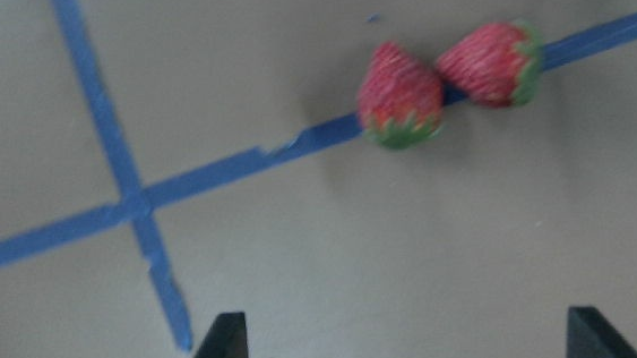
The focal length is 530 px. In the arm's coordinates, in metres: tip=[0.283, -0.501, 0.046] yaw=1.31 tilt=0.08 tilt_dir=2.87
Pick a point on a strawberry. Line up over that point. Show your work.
Strawberry: pixel (401, 91)
Spot straight below the gripper: (395, 272)
Error right in the image ≈ 0.002 m
Error up in the image ≈ 0.072 m
Image right, in the arm's axes = (cos(yaw), sin(yaw)) = (cos(1.31), sin(1.31)) = (0.258, 0.966)
Image up, in the arm's axes = (-sin(yaw), cos(yaw)) = (-0.966, 0.258)
Move = error right × image right + error up × image up = 0.002 × (0.258, 0.966) + 0.072 × (-0.966, 0.258) = (-0.069, 0.021) m
Goal = tip + move = (0.283, -0.501) + (-0.069, 0.021) = (0.214, -0.480) m
Distance to move = √((-0.069)² + 0.021²) = 0.072 m
Lined up before moving (within 0.02 m)? 0.072 ≥ 0.02, so no
